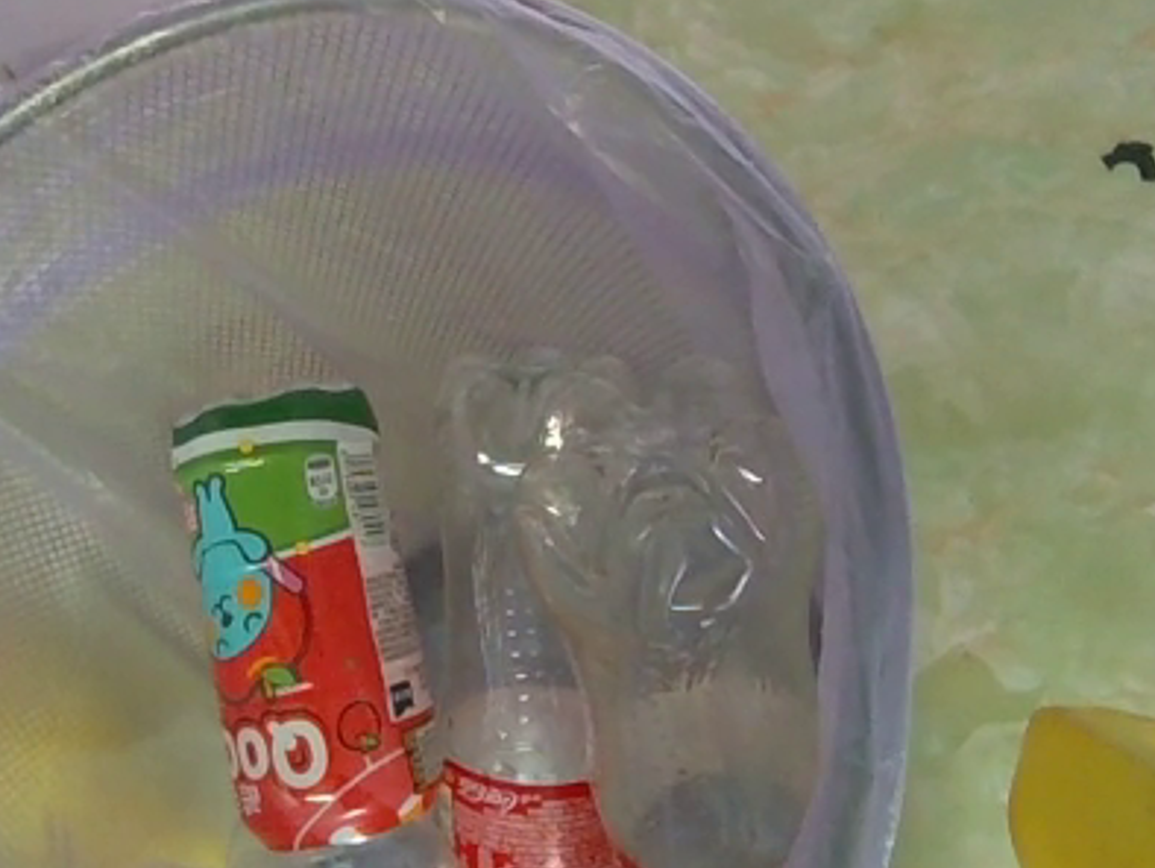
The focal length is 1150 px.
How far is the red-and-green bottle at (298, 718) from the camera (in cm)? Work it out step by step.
Actual size ≈ 5.9 cm
Endpoints: (225, 732), (433, 695)
Size in pixels = √((433 - 225)² + (732 - 695)²) = 211 px
Distance = focal length · actual size / size in pixels = 1150 · 5.9 / 211 = 32.2 cm
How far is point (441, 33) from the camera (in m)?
0.23
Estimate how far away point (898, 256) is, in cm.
46.1
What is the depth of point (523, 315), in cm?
29.0
